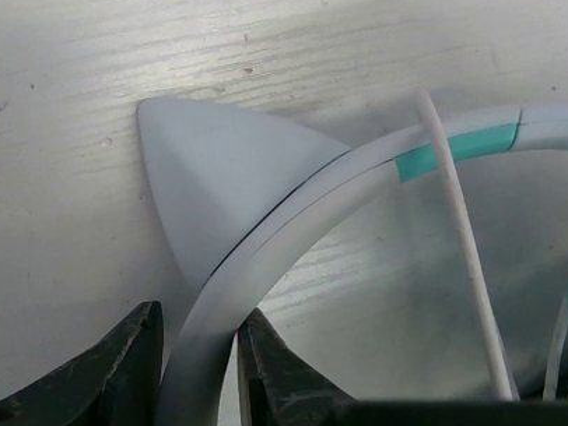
- measured depth of the pale curved plastic headband at (321, 194): 13.4 cm.
- closest between the point at (94, 221) and the point at (484, 211): The point at (94, 221).
- the point at (70, 348) observed depth: 14.0 cm.
